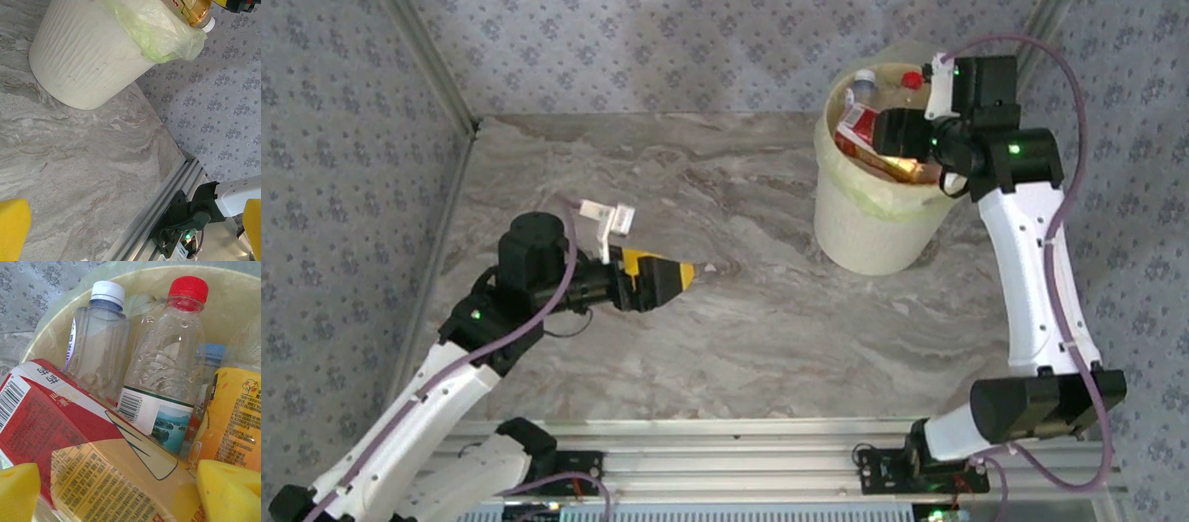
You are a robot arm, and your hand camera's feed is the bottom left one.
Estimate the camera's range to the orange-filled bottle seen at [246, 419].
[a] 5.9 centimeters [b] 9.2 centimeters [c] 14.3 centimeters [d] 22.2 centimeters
c
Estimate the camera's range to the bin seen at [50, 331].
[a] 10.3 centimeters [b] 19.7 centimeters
b
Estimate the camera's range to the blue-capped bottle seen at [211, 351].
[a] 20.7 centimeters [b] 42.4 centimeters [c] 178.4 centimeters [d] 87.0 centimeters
a
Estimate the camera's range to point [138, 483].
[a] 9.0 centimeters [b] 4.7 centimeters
a
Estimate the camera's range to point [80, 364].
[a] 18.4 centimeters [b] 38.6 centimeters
a
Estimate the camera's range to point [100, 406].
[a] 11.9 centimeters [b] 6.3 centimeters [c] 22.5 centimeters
a
